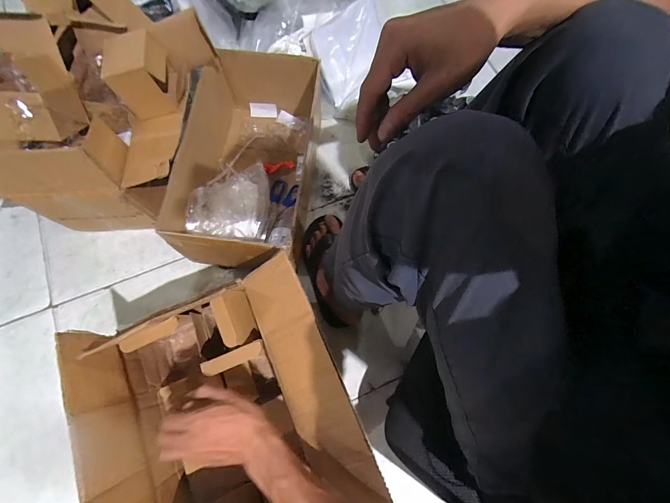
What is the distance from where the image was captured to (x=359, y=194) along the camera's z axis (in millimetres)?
285

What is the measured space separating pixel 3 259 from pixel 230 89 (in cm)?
59.7

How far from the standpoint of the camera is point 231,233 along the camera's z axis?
61.3cm

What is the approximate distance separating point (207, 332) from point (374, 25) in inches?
31.18

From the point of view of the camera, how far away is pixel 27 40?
48.2cm

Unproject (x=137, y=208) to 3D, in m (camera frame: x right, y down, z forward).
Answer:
(-0.372, -0.080, 0.589)

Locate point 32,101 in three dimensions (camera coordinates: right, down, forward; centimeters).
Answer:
(-45.0, -22.2, 46.6)

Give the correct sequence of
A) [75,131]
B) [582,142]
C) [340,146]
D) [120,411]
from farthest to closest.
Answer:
[340,146] > [75,131] > [120,411] > [582,142]

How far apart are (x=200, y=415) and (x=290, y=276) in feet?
0.658

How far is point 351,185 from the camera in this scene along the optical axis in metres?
0.742

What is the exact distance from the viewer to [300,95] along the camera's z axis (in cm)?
71.5

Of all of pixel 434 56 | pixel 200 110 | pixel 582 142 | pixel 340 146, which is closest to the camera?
pixel 434 56

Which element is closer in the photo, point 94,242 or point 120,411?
point 120,411

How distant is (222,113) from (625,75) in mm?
682

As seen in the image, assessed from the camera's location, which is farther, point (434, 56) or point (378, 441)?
point (378, 441)

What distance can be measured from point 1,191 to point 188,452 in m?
0.530

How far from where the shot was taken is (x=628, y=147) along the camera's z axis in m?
0.261

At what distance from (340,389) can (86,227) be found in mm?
619

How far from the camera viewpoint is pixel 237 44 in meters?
0.831

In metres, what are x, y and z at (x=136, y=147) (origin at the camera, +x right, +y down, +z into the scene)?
(-0.352, -0.184, 0.556)

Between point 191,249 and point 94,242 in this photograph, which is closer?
point 191,249

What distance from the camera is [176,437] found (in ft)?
1.242

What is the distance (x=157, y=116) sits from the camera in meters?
0.556
